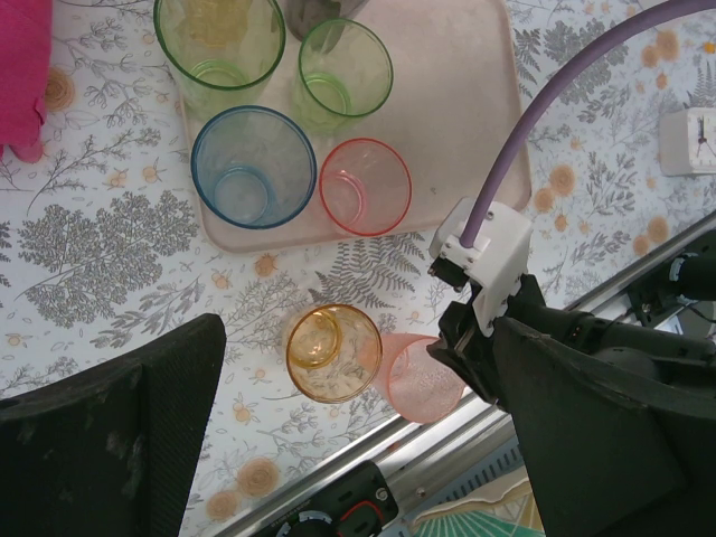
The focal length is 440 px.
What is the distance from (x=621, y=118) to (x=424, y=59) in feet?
0.993

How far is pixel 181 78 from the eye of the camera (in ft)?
0.964

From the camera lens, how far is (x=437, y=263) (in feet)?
0.851

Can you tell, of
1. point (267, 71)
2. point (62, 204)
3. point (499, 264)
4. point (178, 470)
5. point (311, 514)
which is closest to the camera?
point (178, 470)

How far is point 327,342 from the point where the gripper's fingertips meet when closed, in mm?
310

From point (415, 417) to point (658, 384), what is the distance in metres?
0.310

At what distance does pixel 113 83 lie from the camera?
1.286ft

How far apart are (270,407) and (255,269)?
139 mm

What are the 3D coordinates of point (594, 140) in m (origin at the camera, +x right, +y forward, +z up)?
(0.318, 0.574, 0.170)

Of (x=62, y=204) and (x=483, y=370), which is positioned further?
(x=62, y=204)

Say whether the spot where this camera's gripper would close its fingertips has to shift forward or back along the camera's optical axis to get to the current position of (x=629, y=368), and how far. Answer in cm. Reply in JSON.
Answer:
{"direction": "forward", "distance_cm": 5.3}

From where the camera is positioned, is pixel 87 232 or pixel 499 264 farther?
pixel 87 232

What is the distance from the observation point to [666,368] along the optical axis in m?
0.206

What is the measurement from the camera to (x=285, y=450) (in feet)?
1.453

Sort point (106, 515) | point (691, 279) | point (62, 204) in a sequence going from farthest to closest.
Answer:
point (691, 279), point (62, 204), point (106, 515)

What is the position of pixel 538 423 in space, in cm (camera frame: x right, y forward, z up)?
(4.7, 11.2, -3.9)

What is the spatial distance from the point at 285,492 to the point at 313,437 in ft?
0.198

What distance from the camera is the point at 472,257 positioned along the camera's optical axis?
244 mm

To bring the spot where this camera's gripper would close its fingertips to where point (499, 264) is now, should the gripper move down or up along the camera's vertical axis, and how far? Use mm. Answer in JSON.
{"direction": "up", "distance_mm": 22}

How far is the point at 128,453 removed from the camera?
0.087 m

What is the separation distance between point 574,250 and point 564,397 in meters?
0.525

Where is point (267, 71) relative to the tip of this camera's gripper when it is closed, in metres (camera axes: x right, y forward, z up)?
(-0.059, 0.145, 0.153)

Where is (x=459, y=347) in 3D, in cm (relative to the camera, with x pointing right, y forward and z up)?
(6.8, 28.1, -5.0)

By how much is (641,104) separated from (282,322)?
22.54 inches

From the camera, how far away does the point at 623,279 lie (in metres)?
0.588

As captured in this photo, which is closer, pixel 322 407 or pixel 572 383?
pixel 572 383

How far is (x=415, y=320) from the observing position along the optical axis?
19.27 inches
